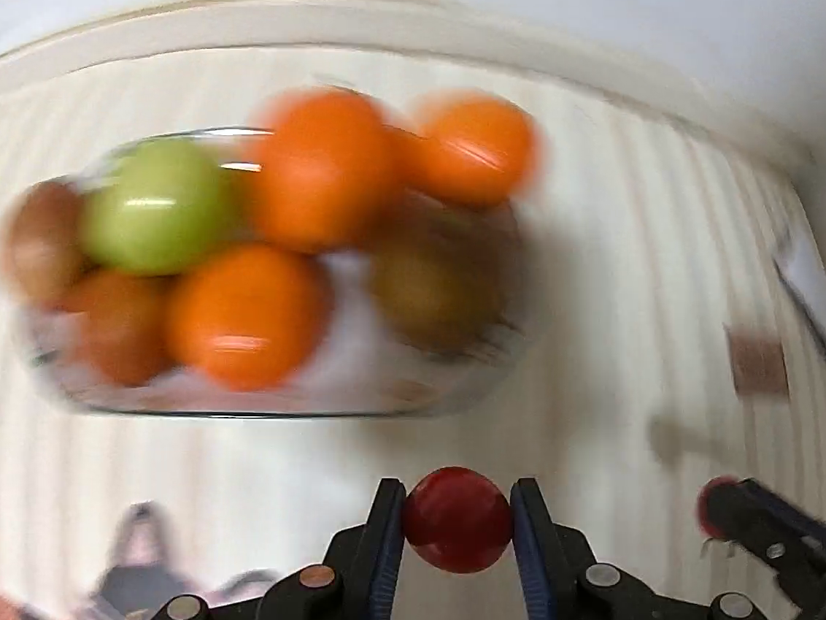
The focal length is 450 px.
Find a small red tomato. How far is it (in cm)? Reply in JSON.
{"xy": [457, 518], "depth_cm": 10.8}
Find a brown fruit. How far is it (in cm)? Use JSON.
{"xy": [121, 311], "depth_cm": 14.5}
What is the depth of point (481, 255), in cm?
18.5
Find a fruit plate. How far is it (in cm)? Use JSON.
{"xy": [360, 370], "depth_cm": 21.5}
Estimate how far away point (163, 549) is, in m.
0.176
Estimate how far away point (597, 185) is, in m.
0.300
